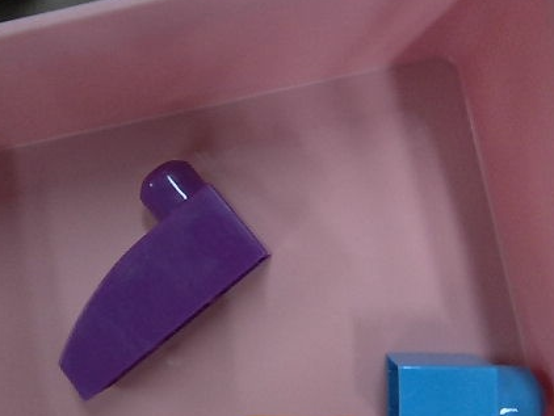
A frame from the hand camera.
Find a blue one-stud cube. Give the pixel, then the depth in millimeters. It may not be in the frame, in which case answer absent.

(443, 403), 236 mm

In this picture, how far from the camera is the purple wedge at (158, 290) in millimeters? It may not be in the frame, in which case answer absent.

245 mm

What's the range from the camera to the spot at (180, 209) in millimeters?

247 mm

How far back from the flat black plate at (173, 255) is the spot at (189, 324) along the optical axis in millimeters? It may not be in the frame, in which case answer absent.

absent

